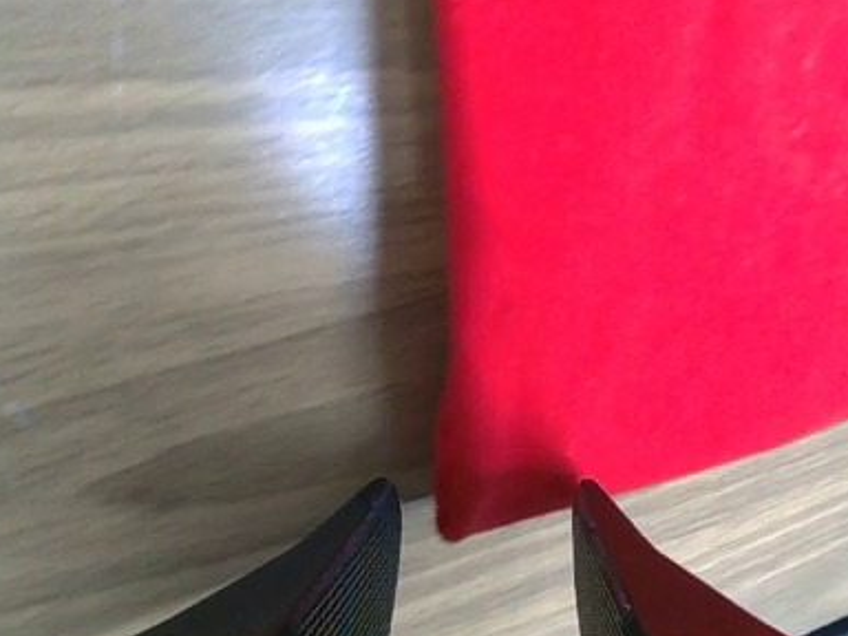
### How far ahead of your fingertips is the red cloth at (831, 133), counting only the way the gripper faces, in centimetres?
5.0

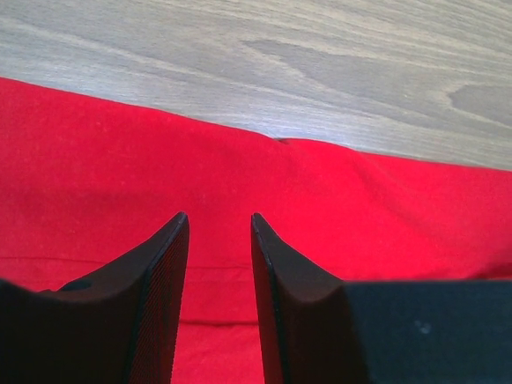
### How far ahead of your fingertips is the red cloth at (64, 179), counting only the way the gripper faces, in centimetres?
5.1

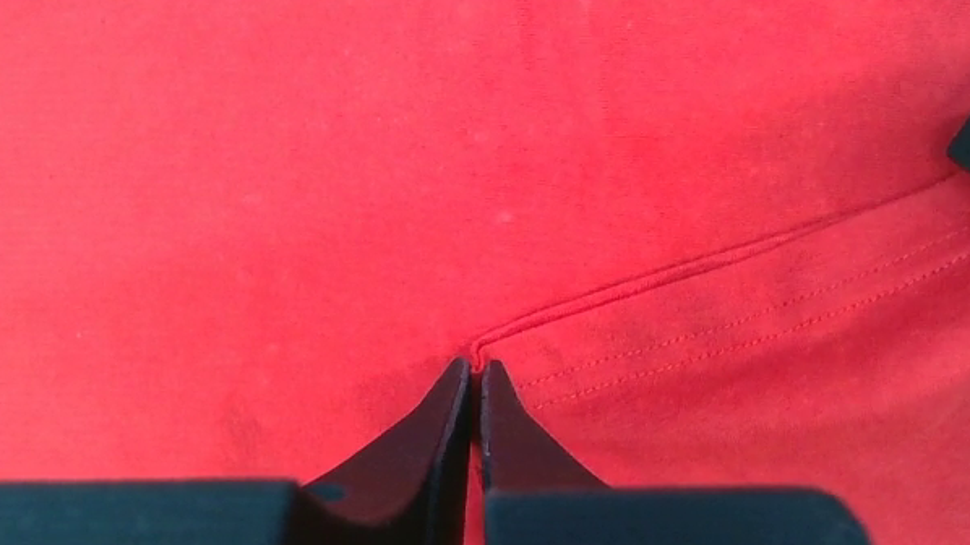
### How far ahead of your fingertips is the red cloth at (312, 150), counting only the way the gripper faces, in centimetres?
4.8

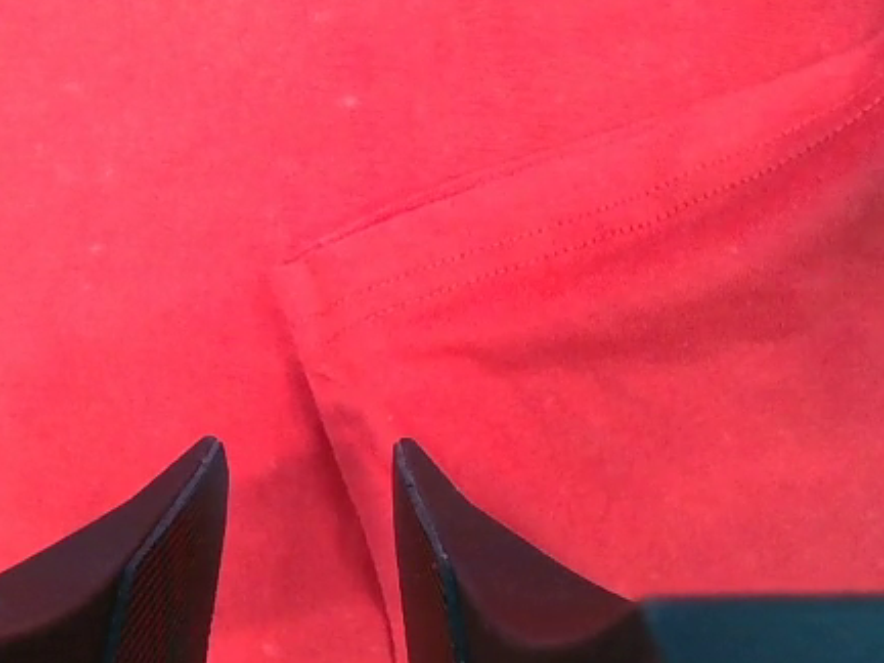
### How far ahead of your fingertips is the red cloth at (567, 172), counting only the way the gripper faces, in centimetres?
6.7

